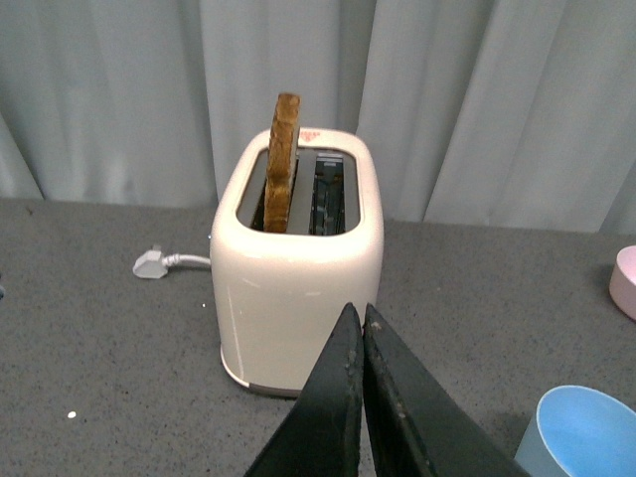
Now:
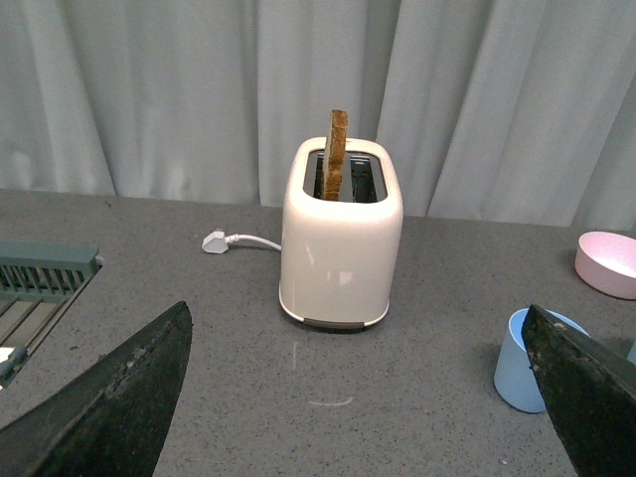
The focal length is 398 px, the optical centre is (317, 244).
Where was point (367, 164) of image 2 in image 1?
[339, 166]
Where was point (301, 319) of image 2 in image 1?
[246, 384]
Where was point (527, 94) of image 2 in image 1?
[553, 68]
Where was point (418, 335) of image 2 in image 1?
hidden
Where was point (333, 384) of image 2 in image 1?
out of view
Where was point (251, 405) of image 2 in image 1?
out of view
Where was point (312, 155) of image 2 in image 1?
[262, 156]
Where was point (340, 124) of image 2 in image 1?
[286, 117]
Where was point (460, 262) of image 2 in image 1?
[464, 286]
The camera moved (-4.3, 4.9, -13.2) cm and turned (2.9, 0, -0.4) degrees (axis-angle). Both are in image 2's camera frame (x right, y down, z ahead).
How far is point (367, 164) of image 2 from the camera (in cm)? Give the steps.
In image 1: (339, 166)
Lens distortion: small
Corrected for the turn = (339, 166) rotated by (-2.9, 0, 0.4) degrees = (339, 187)
Parallax in x = 339 - 367 = -28 px
Pixels from centre = 339 - 317 = 22 px
Depth = (focal length * move right - pixels from centre * move ahead) / parallax = (398 * (-4.3) - 22 * (-13.2)) / (-28) = (-1711.4 - (-290.4)) / (-28) = -1421 / (-28) = 50.8 cm
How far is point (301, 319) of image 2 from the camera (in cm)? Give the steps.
In image 1: (246, 384)
Lens distortion: small
Corrected for the turn = (246, 384) rotated by (-2.9, 0, 0.4) degrees = (244, 407)
Parallax in y = 407 - 319 = 88 px
Pixels from centre = 407 - 244 = 163 px
Depth = (focal length * move down - pixels from centre * move ahead) / parallax = (398 * 4.9 - 163 * (-13.2)) / 88 = (1950.2 - (-2151.6)) / 88 = 4101.8 / 88 = 46.6 cm
